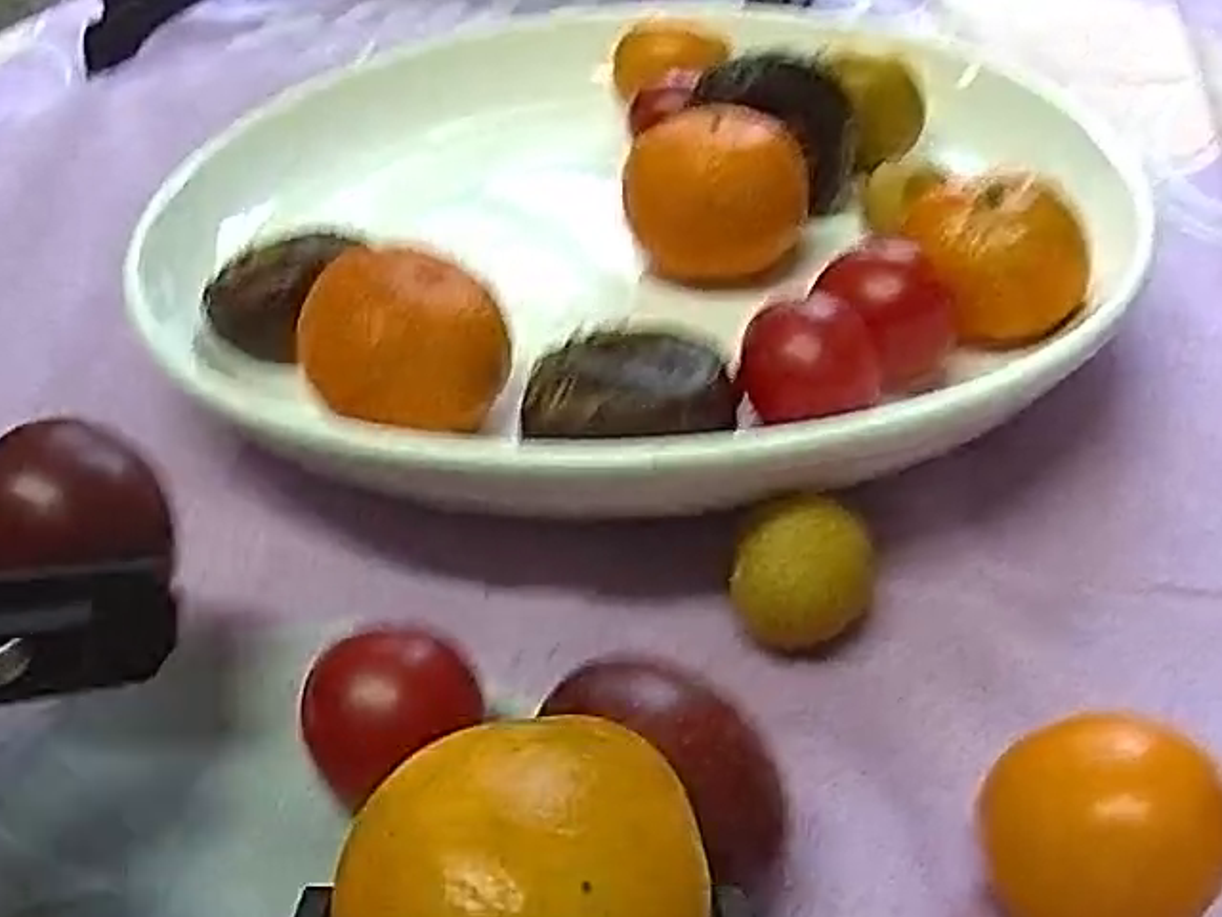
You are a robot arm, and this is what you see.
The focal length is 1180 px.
(1) Stretching a string straight from the camera to each, which of the cherry tomato @ (392, 705) or the orange @ (522, 912) needs less string?
Solution: The orange
(2) If this photo were rotated 360 degrees, which side would the cherry tomato @ (392, 705) be on, left or right?
Solution: Left
(3) Would a student be correct in claiming the camera is closer to the small yellow-green fruit @ (802, 572) than to the orange @ (522, 912)?
Solution: No
(4) Going straight to the small yellow-green fruit @ (802, 572) from the cherry tomato @ (392, 705), does the wrist move toward the image's left or right side?
Solution: Right
(5) If the small yellow-green fruit @ (802, 572) were moved slightly rightward in the frame, would it get farther from the orange @ (522, 912) in the image?
Solution: Yes
